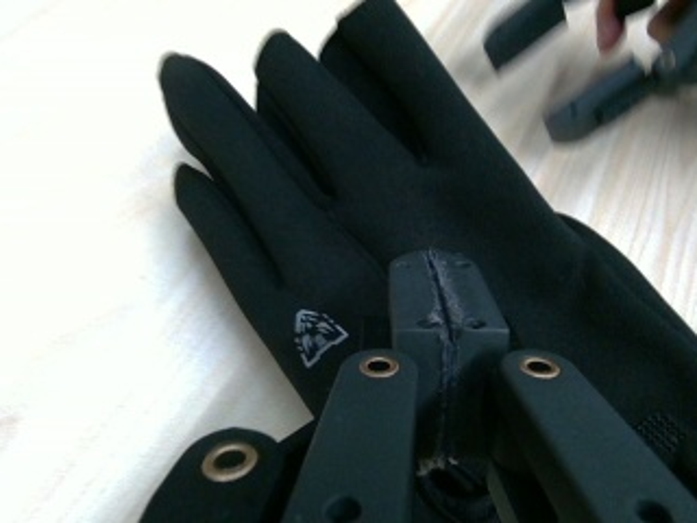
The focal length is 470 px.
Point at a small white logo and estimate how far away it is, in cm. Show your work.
Location: (321, 334)
Endpoints: (297, 344), (330, 318)
Size in pixels = √((330 − 297)² + (344 − 318)²) = 42 px
Actual size ≈ 1.2 cm
Depth = focal length × actual size / size in pixels = 470 × 1.2 / 42 = 13.4 cm
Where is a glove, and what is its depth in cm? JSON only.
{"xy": [367, 173], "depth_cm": 17.9}
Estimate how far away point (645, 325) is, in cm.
16.9
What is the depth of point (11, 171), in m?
0.169
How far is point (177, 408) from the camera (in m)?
0.142
